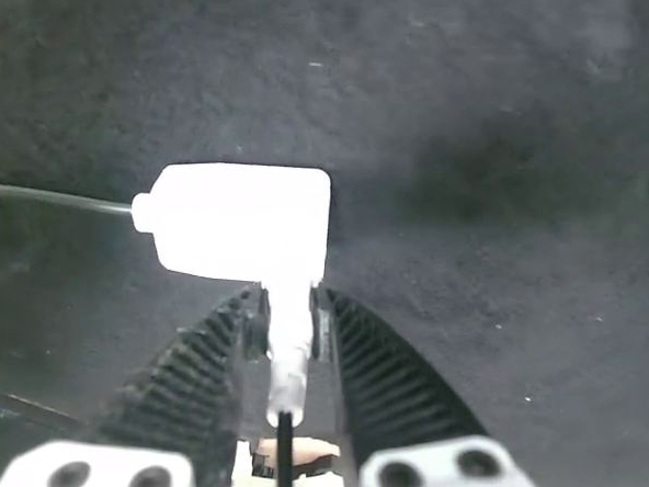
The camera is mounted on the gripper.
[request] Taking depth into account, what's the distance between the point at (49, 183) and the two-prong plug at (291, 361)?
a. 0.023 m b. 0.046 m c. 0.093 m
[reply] c
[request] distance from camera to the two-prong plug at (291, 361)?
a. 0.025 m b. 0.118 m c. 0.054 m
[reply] b
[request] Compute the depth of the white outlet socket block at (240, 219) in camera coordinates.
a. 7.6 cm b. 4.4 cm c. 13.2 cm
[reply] c
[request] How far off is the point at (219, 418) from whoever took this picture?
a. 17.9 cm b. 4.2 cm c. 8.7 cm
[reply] c
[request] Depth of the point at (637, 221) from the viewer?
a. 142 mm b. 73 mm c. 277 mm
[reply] a
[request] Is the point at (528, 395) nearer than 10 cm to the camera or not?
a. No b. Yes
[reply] a
